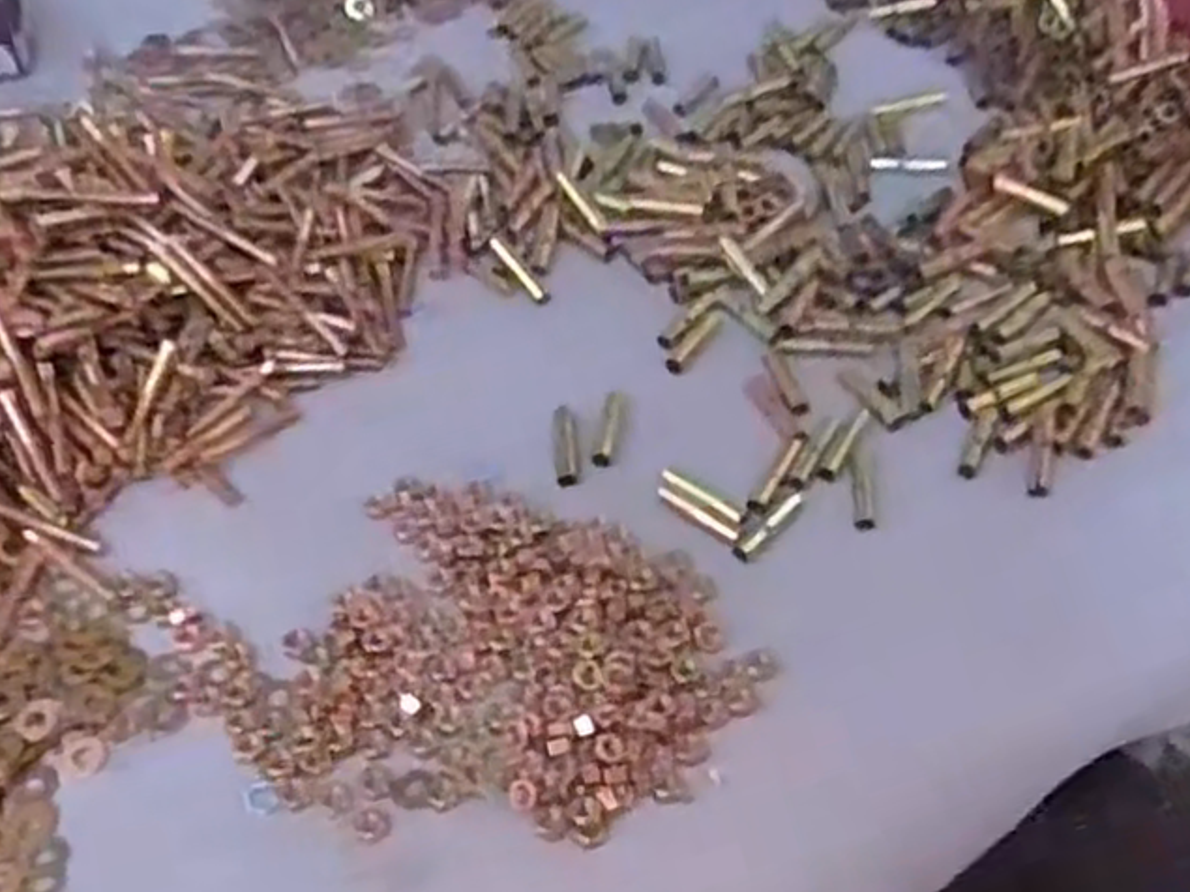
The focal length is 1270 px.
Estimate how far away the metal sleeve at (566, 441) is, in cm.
59.7
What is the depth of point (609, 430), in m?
0.598
